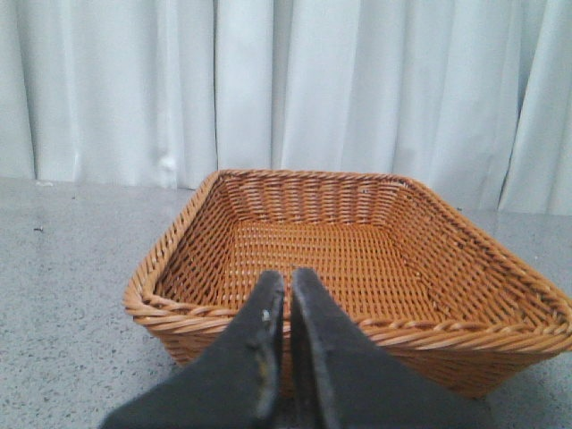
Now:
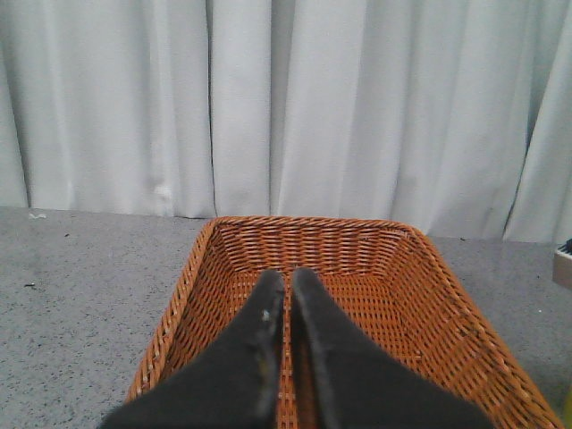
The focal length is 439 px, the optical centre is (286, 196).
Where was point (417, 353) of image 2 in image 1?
[417, 274]
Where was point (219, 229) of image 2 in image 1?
[223, 179]
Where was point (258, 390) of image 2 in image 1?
on the gripper
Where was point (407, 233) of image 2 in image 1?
[406, 183]
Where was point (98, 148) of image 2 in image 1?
[106, 119]
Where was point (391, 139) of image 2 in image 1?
[389, 110]
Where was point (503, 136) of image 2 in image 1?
[495, 103]
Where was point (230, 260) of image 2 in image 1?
[233, 209]
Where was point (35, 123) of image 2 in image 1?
[45, 96]
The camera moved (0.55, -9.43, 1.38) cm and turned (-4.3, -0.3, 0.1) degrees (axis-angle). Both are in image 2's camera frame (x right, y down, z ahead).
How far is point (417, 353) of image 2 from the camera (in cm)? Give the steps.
Same point in image 1: (417, 274)
Lens distortion: small
With the camera's turn undone = (417, 274) rotated by (4.3, 0.3, -0.1) degrees = (418, 240)
Disparity in y = 240 - 353 = -113 px
Pixels from centre = 240 - 196 = 44 px
Depth = (focal length * move down - pixels from centre * move ahead) / disparity = (439 * (-9.43) - 44 * 1.38) / (-113) = (-4139.77 - 60.72) / (-113) = -4200.49 / (-113) = 37.2 cm
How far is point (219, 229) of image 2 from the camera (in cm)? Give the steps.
Same point in image 1: (223, 179)
Lens distortion: small
With the camera's turn undone = (223, 179) rotated by (4.3, 0.3, -0.1) degrees = (225, 146)
Disparity in y = 146 - 229 = -83 px
Pixels from centre = 146 - 196 = -50 px
Depth = (focal length * move down - pixels from centre * move ahead) / disparity = (439 * (-9.43) - (-50) * 1.38) / (-83) = (-4139.77 - (-69)) / (-83) = -4070.77 / (-83) = 49.0 cm
